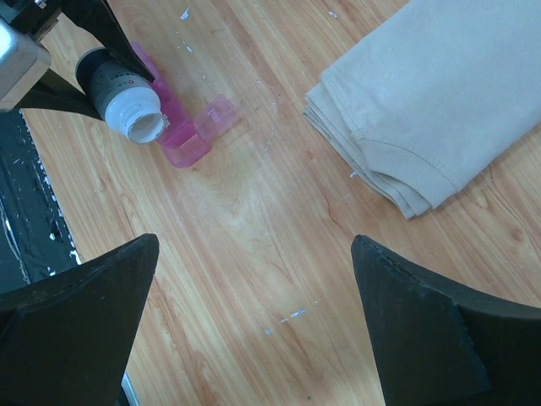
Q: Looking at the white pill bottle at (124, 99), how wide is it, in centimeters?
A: 4.6 centimeters
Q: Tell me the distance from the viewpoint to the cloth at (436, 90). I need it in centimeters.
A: 26.6 centimeters
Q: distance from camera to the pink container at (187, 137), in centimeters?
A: 33.0 centimeters
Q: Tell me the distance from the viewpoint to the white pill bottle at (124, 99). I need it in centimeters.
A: 26.7 centimeters
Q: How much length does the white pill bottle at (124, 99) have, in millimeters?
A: 92 millimeters
